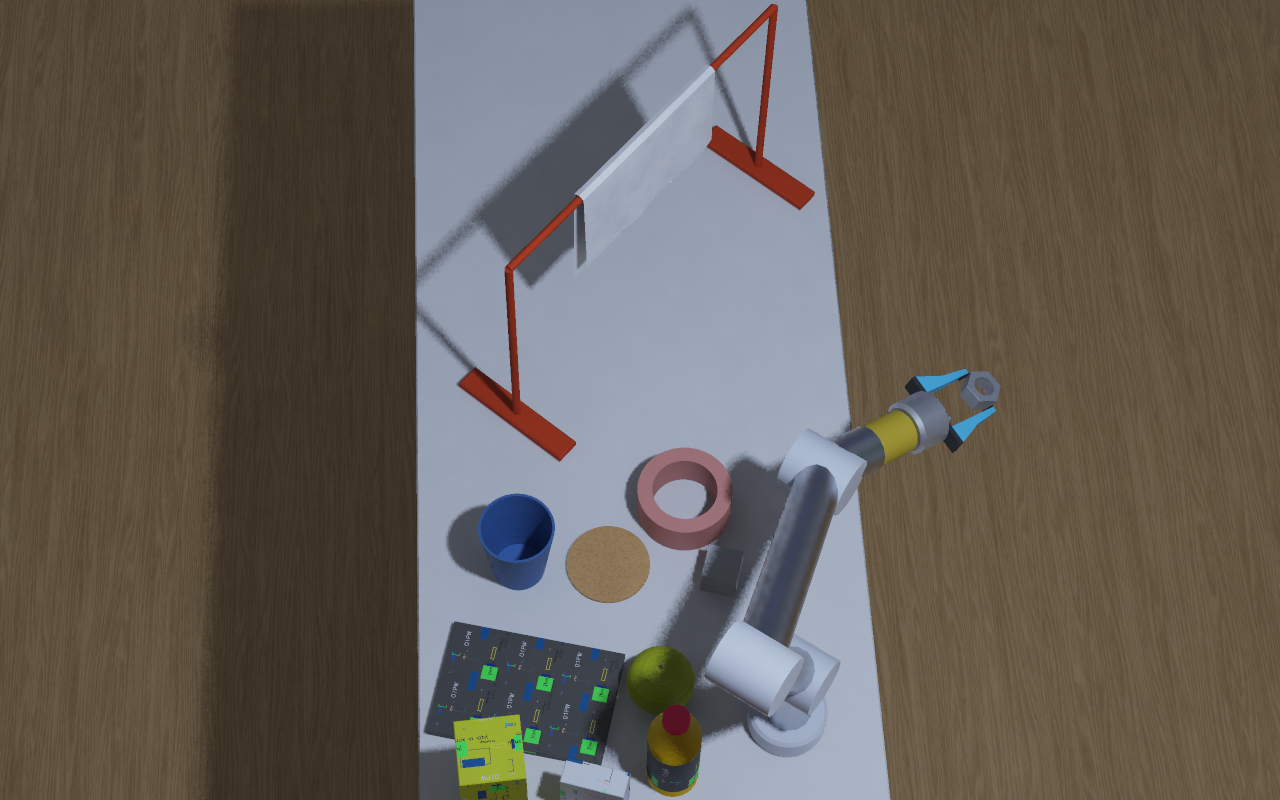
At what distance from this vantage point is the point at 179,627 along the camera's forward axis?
383.2 centimetres

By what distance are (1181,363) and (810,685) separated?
1.704 m

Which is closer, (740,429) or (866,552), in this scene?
(740,429)

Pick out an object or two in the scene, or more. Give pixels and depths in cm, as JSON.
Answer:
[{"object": "block", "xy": [721, 570], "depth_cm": 280.5}, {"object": "box", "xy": [593, 782], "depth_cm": 263.6}]

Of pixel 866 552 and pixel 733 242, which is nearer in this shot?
pixel 733 242

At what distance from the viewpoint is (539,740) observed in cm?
273.4

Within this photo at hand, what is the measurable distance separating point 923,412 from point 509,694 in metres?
0.563

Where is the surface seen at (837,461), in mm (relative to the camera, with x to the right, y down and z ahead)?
(211, 66, 2619)

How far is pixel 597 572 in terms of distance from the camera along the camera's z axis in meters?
2.842

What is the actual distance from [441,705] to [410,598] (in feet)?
3.671

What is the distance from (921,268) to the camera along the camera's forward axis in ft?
13.704

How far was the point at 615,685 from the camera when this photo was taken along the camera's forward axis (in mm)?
2768

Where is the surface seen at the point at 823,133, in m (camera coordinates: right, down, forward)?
(0.323, -0.469, 4.311)

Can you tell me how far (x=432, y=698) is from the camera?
2.767 meters

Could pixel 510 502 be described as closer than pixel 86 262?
Yes

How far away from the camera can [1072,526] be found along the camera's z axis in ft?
12.934

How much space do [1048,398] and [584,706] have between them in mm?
1538

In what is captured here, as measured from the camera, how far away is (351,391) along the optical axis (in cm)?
404.3
